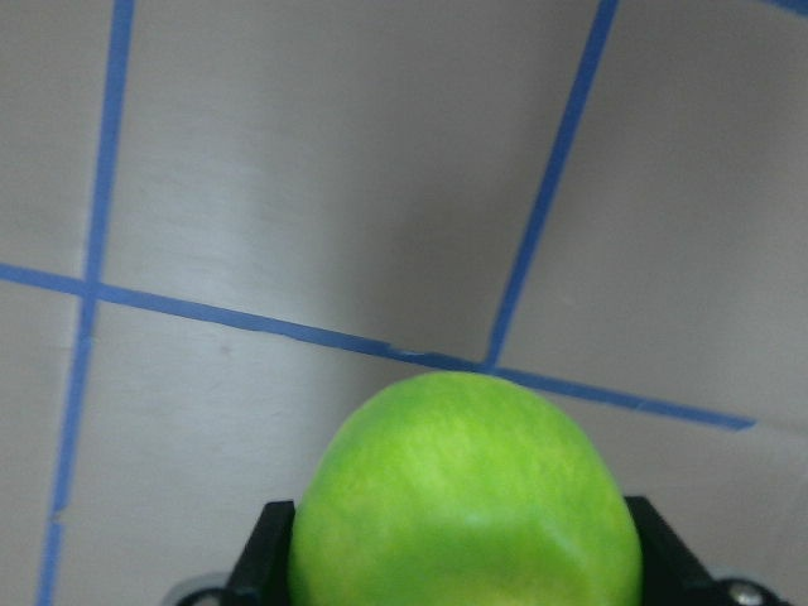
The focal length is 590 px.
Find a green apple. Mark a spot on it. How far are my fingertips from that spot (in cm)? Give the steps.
Where the fingertips would meet: pixel (452, 515), depth ≈ 16.0 cm
Green apple: pixel (458, 491), depth ≈ 11.3 cm
Forward = object depth − fingertip depth = 11.3 − 16.0 = -4.7 cm
Right of the fingertips ≈ -0.3 cm
Down from the fingertips ≈ -2.2 cm
Distance = √(forward² + right² + down²) = √((-4.7)² + (-0.3)² + (-2.2)²) = 5.2 cm
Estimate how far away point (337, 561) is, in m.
0.119
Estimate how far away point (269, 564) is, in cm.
12.0
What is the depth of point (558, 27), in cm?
31.1
